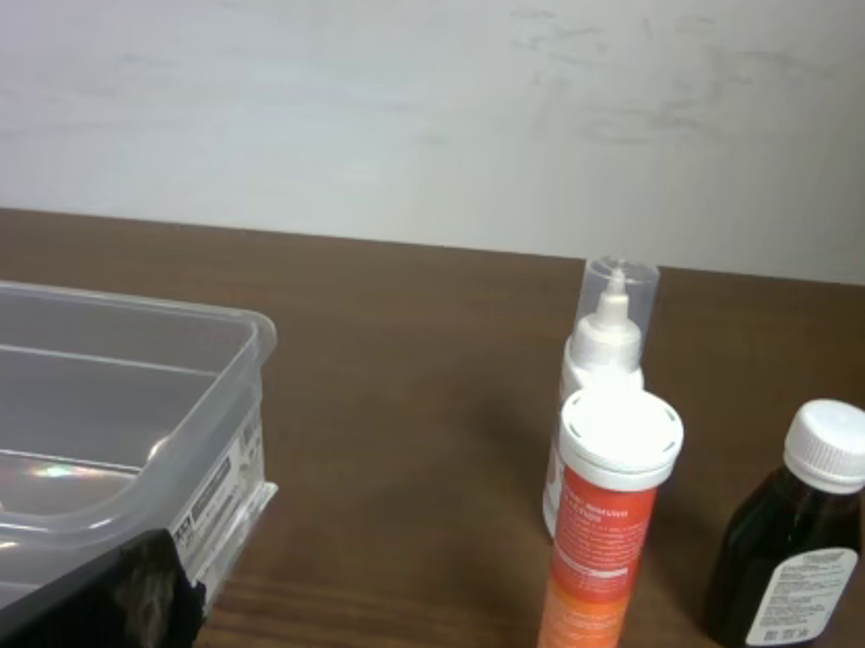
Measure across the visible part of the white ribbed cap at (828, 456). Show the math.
True size ~ 3.3 cm
Opposite edges: (815, 487), (851, 406)
Size in pixels = sqrt((851 - 815)**2 + (487 - 406)**2) = 89 px
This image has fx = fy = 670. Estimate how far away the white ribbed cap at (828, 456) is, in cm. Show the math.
Depth = focal length * true size / size in pixels = 670 * 3.3 / 89 = 24.8 cm
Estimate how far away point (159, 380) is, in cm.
31.1
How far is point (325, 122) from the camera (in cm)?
58.3
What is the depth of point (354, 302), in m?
0.52
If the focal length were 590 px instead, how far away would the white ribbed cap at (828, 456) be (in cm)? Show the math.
Depth = focal length * true size / size in pixels = 590 * 3.3 / 89 = 21.9 cm
